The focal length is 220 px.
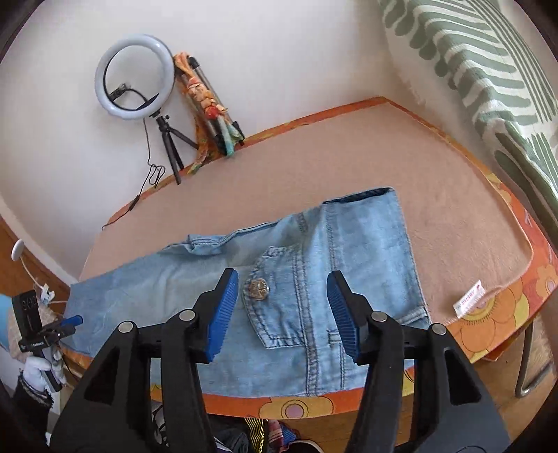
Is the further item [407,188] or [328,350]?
[407,188]

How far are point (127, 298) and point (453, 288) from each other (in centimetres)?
49.2

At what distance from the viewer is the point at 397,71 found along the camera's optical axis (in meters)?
0.448

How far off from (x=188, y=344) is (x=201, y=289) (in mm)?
226

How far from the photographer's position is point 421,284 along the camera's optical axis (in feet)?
0.565

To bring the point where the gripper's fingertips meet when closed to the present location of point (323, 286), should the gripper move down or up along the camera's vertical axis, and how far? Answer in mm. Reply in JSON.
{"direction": "down", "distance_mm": 23}

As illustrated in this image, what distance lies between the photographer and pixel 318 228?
0.222 meters

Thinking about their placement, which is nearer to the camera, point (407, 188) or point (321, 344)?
point (321, 344)

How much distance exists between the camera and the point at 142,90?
43.9cm

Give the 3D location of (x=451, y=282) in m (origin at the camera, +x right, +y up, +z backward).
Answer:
(0.171, -0.061, -0.156)

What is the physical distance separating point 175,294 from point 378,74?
71.4 cm

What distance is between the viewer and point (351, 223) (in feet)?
0.705

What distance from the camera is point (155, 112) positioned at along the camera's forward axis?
456 millimetres

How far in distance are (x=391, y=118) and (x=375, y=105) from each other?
4.38 inches

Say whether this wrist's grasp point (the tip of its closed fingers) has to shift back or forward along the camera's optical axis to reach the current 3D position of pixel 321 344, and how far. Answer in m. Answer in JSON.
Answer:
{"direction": "forward", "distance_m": 0.028}

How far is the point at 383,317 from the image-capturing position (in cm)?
7.1

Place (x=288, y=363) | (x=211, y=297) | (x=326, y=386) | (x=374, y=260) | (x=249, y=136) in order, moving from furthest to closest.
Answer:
1. (x=249, y=136)
2. (x=374, y=260)
3. (x=288, y=363)
4. (x=326, y=386)
5. (x=211, y=297)

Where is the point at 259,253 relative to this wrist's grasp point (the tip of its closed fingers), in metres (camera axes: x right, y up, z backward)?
(-0.026, -0.003, -0.134)

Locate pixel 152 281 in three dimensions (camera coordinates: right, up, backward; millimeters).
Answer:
(-223, -106, -319)

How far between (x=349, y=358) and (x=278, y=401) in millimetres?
78

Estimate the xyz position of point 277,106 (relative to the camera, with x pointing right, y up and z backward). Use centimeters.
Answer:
(-0.8, 31.9, -54.0)

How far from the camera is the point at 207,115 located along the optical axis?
450mm

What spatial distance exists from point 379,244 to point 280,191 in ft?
0.678

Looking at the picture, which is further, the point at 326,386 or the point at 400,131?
the point at 400,131

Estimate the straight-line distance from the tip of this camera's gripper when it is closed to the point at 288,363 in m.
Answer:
0.095

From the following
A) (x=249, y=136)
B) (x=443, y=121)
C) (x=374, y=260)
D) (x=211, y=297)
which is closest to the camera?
(x=211, y=297)

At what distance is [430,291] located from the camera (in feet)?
0.534
